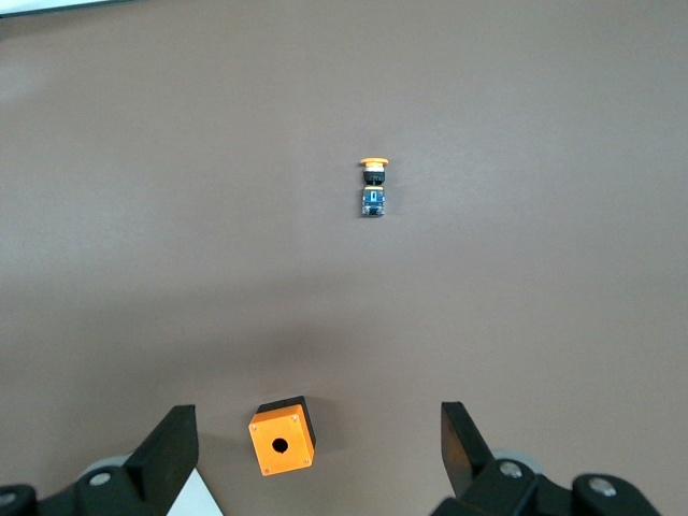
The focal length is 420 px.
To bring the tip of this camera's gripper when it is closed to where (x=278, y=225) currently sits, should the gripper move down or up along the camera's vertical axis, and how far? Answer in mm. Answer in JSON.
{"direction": "up", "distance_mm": 110}

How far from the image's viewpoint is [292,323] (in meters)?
0.62

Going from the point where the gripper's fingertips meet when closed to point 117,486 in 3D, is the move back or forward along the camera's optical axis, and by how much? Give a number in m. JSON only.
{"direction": "back", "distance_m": 0.062}

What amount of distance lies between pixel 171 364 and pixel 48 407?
0.699 feet

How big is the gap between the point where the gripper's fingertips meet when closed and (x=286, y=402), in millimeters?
489

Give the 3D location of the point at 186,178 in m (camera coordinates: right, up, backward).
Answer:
(-0.233, 0.117, -0.604)

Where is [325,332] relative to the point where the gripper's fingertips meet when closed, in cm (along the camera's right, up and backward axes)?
(-2.1, -4.8, -45.1)

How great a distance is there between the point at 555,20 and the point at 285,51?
0.37 m

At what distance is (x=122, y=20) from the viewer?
587 mm

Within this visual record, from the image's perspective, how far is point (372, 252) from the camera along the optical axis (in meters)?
0.60

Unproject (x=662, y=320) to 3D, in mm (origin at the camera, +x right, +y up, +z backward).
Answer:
(453, -88, -590)

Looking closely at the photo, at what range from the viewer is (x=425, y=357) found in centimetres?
61.2

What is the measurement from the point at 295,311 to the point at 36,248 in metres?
0.41

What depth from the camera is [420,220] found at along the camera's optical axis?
59.4cm

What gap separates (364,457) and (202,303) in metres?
0.34

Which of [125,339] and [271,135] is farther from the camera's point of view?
[125,339]

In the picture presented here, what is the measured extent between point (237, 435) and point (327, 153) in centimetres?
44.7

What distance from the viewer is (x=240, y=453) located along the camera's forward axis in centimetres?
63.8

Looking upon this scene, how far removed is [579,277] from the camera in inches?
23.24

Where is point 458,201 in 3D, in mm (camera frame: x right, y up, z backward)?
(158, 82, -589)

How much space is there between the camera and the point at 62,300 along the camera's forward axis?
62.8 cm

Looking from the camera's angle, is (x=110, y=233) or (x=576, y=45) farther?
(x=110, y=233)

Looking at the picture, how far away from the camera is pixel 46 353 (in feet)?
2.09

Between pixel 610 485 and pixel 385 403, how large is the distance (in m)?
0.55
